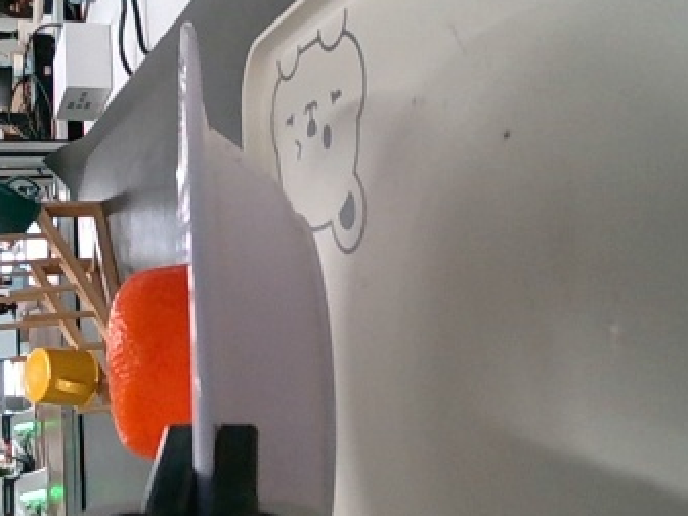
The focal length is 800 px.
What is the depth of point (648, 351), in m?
0.18
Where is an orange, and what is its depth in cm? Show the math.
Pixel: (148, 334)
Endpoints: (146, 272), (150, 458)
Apparent size = √((150 - 146)² + (458 - 272)²) = 186 px
Real size ≈ 5.9 cm
Distance from the camera = focal length · real size / apparent size = 800 · 5.9 / 186 = 25.4 cm
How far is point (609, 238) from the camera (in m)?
0.19
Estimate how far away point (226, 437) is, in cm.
15.1
